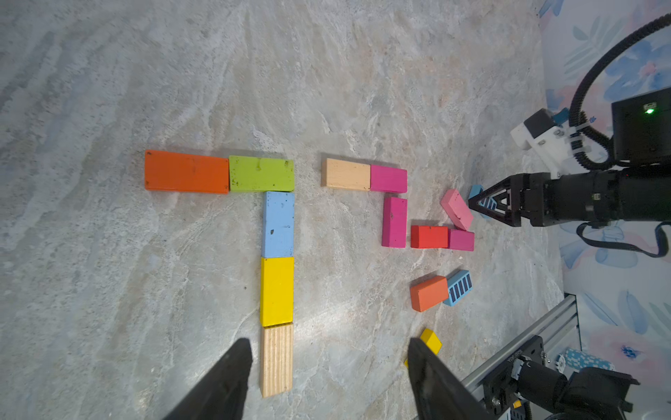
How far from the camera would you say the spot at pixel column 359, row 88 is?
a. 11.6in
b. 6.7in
a
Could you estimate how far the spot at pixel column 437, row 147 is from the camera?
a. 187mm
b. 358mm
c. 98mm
b
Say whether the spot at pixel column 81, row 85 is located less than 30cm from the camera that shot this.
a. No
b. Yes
b
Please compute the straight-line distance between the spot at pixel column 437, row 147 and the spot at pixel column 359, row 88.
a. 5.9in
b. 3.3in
a
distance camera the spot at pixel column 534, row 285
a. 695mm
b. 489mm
b
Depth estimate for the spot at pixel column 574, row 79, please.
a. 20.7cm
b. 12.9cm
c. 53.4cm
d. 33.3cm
c
